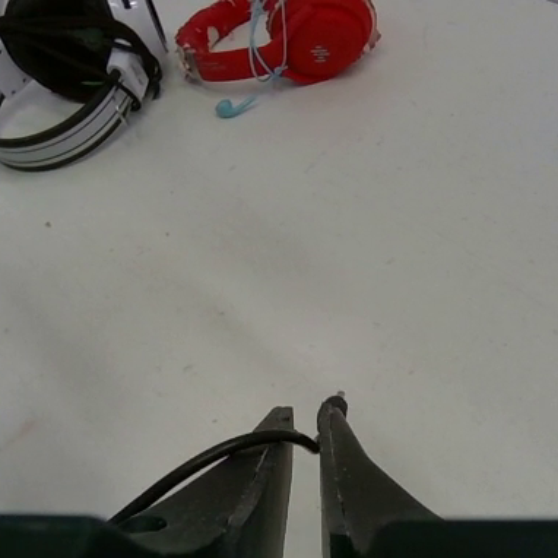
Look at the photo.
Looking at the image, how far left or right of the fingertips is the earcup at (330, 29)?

5 mm to the right

